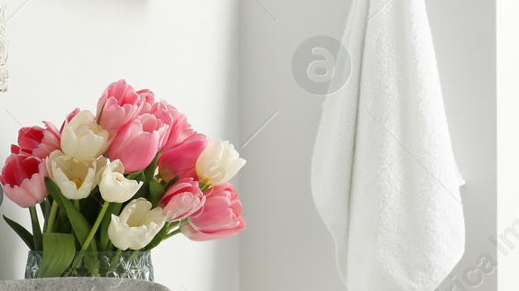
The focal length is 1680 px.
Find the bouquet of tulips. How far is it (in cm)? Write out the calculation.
Position in the image: (119, 181)
Endpoints: (6, 193), (240, 167)
Apparent size = √((240 - 6)² + (193 - 167)²) = 235 px
Physical size ≈ 27.6 cm
Depth = focal length · physical size / apparent size = 1680 · 27.6 / 235 = 197.3 cm
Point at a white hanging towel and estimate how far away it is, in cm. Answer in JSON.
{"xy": [391, 148], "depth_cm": 239.4}
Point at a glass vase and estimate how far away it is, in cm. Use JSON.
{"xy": [112, 270], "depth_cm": 197.8}
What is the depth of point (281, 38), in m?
2.644
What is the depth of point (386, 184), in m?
2.387
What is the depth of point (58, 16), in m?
2.193
